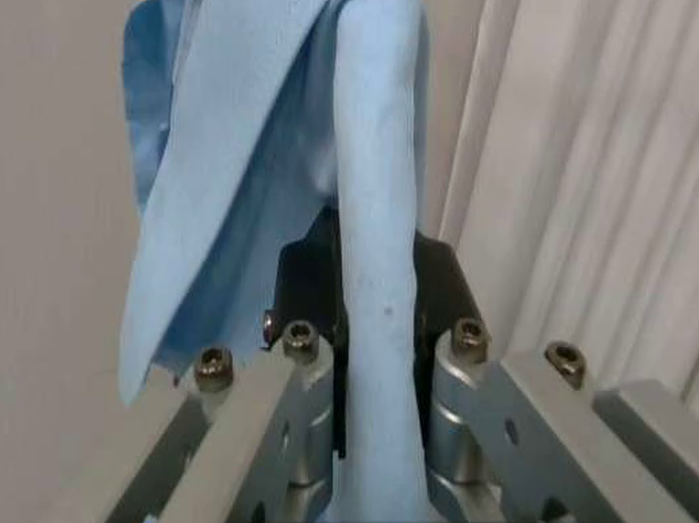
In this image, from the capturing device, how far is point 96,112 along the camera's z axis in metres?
0.393

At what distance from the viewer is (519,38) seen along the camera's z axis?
536 mm

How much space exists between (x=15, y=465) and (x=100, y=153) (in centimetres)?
27.5

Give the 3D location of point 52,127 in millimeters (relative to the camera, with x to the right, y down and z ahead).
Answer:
(-272, -92, 375)

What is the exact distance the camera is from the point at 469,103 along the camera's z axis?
59.5 centimetres

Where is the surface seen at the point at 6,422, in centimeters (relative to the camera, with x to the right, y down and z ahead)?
(-35.6, 12.6, 42.8)

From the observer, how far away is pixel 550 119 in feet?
1.718

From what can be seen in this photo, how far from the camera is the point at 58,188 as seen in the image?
393 millimetres

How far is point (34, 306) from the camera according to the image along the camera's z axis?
41.1cm

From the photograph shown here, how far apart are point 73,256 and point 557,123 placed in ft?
1.771

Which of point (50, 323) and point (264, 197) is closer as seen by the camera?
point (264, 197)

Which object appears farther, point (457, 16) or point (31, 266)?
point (457, 16)

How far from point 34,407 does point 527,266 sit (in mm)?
583

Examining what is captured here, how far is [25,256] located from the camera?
0.394 m

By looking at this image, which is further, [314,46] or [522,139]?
[522,139]

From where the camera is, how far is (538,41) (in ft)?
1.715

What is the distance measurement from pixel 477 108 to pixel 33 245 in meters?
0.530
